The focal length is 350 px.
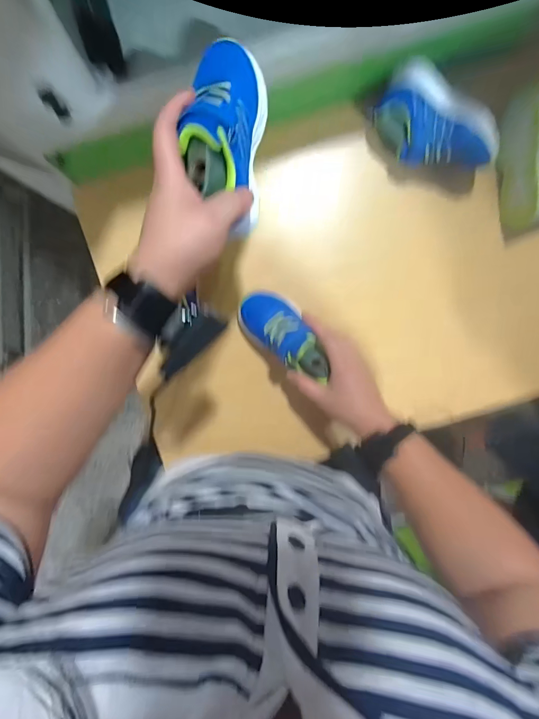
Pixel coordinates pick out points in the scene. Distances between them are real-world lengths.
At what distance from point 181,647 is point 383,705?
0.090 meters

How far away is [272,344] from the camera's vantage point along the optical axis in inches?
17.92

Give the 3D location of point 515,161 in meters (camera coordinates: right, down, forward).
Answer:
(0.322, -0.259, 0.460)

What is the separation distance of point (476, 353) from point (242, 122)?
451 mm

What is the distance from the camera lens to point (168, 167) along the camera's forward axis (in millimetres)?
273

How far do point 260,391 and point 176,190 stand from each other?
1.049 feet

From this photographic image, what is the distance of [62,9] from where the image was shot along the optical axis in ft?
1.037

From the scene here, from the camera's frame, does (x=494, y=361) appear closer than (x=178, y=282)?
No

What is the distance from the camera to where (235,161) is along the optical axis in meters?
0.299

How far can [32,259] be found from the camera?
1119 mm

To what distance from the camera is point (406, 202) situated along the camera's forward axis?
1.621 ft

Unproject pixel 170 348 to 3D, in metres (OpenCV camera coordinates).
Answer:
(-0.085, -0.009, 0.302)

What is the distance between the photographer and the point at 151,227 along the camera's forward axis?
26.7cm

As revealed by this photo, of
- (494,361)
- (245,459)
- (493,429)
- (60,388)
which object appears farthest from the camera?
(493,429)

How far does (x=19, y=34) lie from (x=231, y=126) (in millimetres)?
167

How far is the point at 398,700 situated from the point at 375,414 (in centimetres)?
28.6

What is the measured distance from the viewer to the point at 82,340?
255mm

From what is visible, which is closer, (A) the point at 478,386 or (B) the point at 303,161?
(B) the point at 303,161

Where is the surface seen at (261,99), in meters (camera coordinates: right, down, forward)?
(-0.007, -0.242, 0.328)

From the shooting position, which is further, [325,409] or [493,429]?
[493,429]

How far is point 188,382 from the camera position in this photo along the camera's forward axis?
1.690ft

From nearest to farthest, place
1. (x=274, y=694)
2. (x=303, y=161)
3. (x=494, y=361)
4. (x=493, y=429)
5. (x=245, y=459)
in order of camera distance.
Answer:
(x=274, y=694), (x=245, y=459), (x=303, y=161), (x=494, y=361), (x=493, y=429)

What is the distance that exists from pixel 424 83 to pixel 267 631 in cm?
55.2
